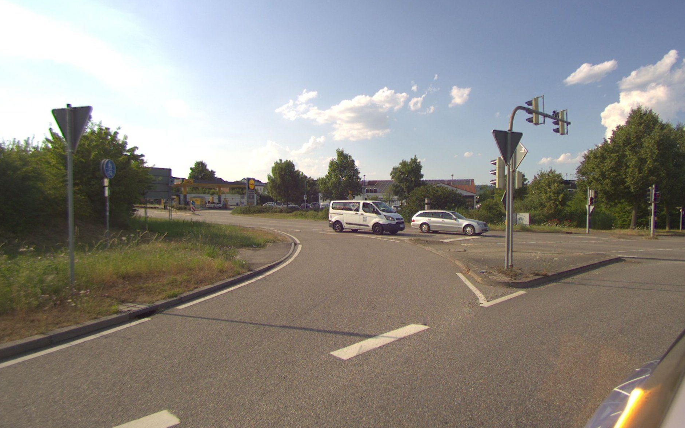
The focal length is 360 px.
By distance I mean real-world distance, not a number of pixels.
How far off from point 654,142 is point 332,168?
35306 mm

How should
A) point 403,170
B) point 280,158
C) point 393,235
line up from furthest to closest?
point 280,158 → point 403,170 → point 393,235

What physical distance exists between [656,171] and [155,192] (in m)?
39.5

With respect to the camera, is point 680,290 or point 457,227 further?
point 457,227

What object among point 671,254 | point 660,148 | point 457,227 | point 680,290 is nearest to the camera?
point 680,290

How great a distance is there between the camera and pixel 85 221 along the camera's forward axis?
15.8m

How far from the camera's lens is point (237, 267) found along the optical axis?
27.0 ft

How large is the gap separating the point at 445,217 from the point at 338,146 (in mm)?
32298

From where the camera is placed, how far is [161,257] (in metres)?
8.34

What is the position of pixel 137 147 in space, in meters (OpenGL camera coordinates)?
(-11.31, 3.54, -19.67)

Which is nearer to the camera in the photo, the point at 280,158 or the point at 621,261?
the point at 621,261

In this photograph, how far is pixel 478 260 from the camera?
377 inches

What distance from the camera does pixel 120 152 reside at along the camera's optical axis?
18392mm

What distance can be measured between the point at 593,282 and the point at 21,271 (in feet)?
33.8

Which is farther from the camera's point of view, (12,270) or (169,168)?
(169,168)

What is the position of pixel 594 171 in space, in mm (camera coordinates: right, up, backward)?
(21960, 3556, -31834)

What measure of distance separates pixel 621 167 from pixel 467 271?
2963 centimetres

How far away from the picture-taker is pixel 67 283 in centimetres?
588

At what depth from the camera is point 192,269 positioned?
307 inches

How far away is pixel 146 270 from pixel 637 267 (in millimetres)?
11916

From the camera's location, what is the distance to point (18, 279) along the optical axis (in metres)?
5.45

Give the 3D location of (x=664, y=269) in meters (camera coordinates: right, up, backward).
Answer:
(8.18, -1.36, -9.34)

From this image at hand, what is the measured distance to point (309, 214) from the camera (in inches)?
1884
